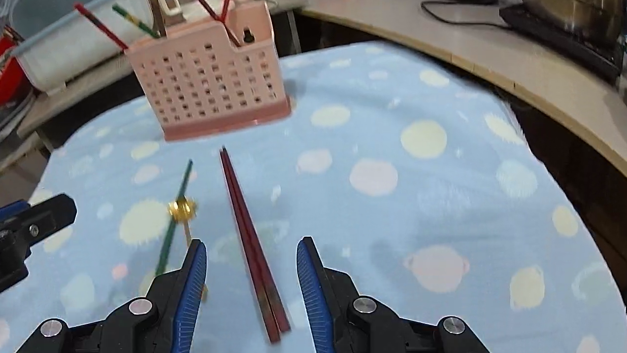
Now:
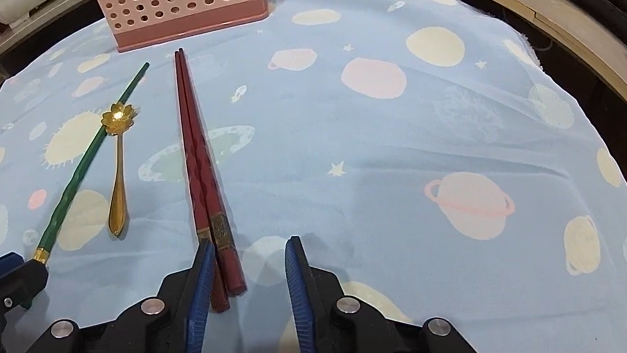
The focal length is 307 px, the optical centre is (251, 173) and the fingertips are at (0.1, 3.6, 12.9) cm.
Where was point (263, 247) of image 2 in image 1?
[300, 305]
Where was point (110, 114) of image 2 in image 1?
[177, 207]
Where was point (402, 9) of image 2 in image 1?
[398, 106]
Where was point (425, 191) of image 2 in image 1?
[404, 263]
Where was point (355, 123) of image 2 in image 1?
[359, 217]
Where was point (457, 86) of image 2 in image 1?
[437, 176]
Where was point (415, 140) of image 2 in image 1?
[401, 226]
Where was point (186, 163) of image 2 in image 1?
[244, 250]
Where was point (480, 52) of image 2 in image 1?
[459, 141]
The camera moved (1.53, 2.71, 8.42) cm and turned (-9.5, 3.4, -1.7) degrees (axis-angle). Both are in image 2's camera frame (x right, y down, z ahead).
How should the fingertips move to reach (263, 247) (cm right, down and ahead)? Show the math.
Same point in image 1: (300, 305)
Lens distortion: too large to triangulate
Estimated depth ≈ 13.5 cm
Right of the camera = (x − centre x) × depth ÷ focal length = (263 − 251) × 13.5 ÷ 307 = 0.5 cm
Down from the camera = (y − centre y) × depth ÷ focal length = (247 − 173) × 13.5 ÷ 307 = 3.3 cm
From the fingertips = (right, down, depth) − fingertips = (0.5, 3.3, 13.5) − (0.1, 3.6, 12.9) = (0.4, -0.3, 0.6) cm
Between the fingers? maybe
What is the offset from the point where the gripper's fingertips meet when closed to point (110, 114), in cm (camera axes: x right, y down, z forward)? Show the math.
Same point in image 1: (177, 207)
Lens distortion: too large to triangulate
Estimated depth ≈ 21.4 cm
Right of the camera ≈ -10.8 cm
Down from the camera ≈ -4.5 cm
From the fingertips = (right, down, depth) − fingertips = (-10.8, -4.5, 21.4) − (0.1, 3.6, 12.9) = (-10.9, -8.1, 8.5) cm
Between the fingers? no
